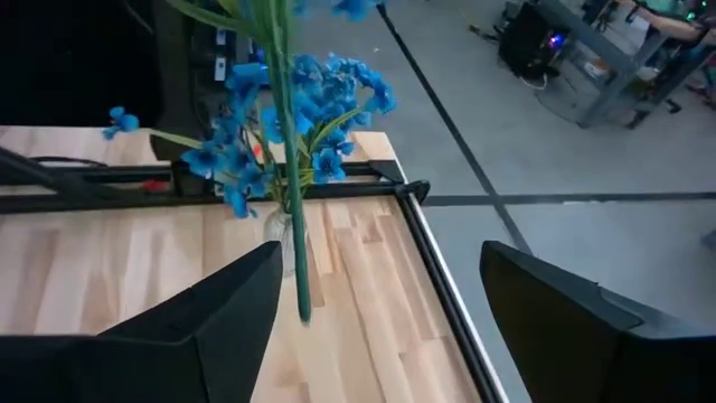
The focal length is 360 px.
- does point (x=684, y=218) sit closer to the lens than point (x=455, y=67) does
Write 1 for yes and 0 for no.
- 1
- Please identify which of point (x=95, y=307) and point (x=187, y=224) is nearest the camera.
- The closer one is point (x=95, y=307).
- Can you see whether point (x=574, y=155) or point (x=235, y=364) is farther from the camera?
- Point (x=574, y=155) is further away.
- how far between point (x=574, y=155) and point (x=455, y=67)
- About 1.15 m apart.
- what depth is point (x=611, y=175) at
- 2.51 m, roughly.
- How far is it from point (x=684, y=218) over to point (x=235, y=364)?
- approx 3.17 m
